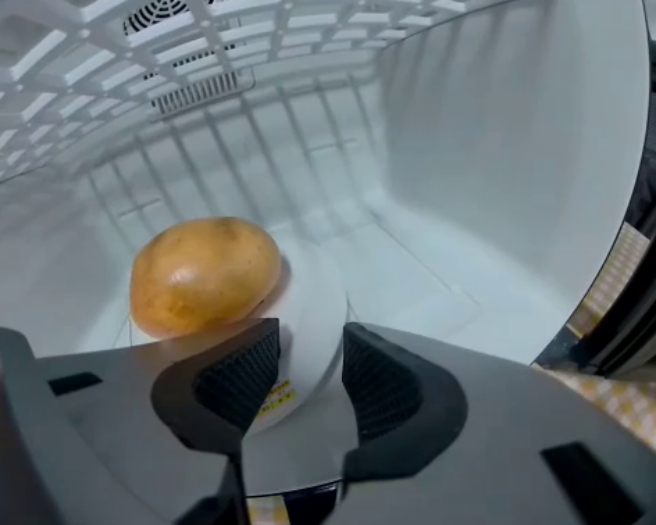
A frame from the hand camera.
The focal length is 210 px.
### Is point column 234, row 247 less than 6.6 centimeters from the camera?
No.

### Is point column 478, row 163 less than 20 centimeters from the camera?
Yes.

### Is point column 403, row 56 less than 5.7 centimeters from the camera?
No.

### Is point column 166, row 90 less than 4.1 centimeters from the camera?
No.

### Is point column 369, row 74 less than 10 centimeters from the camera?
No.

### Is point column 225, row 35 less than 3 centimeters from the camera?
No.

